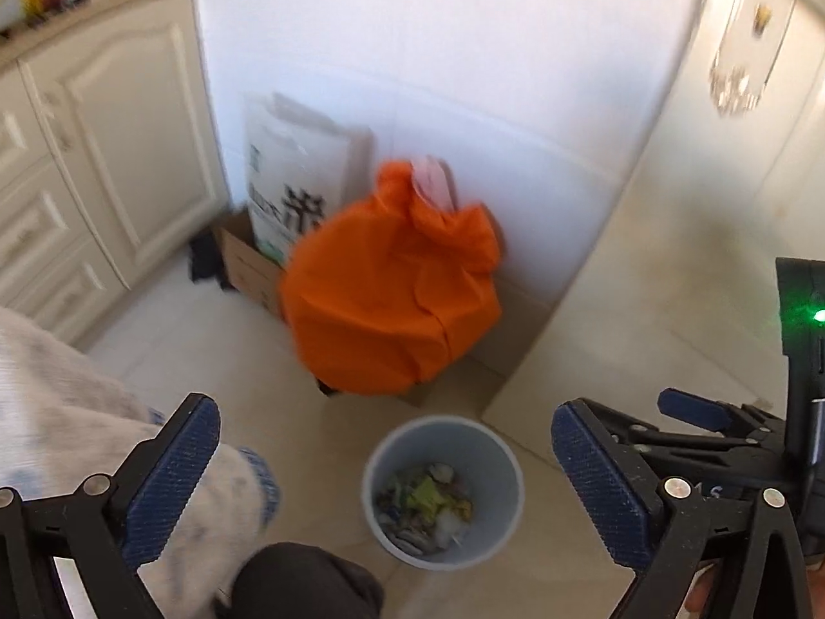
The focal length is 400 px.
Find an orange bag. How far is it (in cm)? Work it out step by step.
Location: (392, 287)
Opposite edges: (304, 367), (483, 204)
Apparent span = √((483 − 304)² + (367 − 204)²) = 242 px
Physical span ≈ 37.9 cm
Depth = focal length × physical span / apparent span = 400 × 37.9 / 242 = 62.6 cm
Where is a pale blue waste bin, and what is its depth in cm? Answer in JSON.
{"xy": [495, 529], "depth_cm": 54.8}
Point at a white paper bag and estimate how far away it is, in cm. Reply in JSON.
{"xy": [299, 171], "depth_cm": 67.2}
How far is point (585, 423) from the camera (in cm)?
9.3
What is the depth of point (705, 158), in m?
0.270
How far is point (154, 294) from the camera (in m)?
1.003
